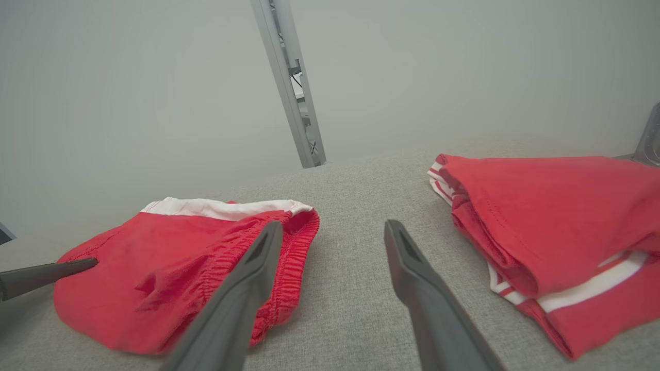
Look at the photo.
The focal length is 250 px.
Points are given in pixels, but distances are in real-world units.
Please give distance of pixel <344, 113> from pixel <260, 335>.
59.2cm.
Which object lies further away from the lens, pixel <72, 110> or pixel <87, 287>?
Pixel <72, 110>.
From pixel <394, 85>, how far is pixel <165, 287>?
63.5cm.
